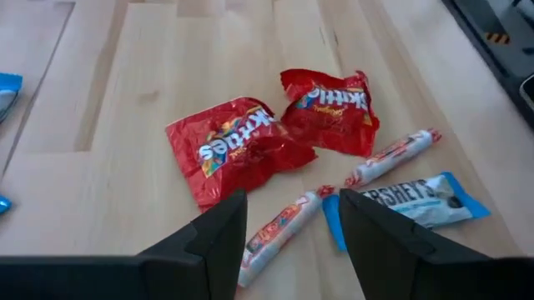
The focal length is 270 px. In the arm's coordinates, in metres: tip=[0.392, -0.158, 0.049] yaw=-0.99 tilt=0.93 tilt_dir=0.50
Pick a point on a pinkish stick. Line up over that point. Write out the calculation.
Pinkish stick: at (279, 229)
Spot straight below the gripper: (279, 230)
Offset right in the picture ≈ 0.000 m
Offset up in the picture ≈ 0.000 m
Picture right, in the arm's axes = (cos(yaw), sin(yaw)) = (cos(-0.99), sin(-0.99)) = (0.549, -0.836)
Picture up, in the arm's axes = (-sin(yaw), cos(yaw)) = (0.836, 0.549)
Move = offset right × picture right + offset up × picture up = 0.000 × (0.549, -0.836) + 0.000 × (0.836, 0.549) = (0.000, 0.000) m
Target = tip + move = (0.392, -0.158) + (0.000, 0.000) = (0.392, -0.158) m
Distance to move = √(0.000² + 0.000²) = 0.000 m
Lined up before moving (within 0.02 m)? 0.000 < 0.02, so yes
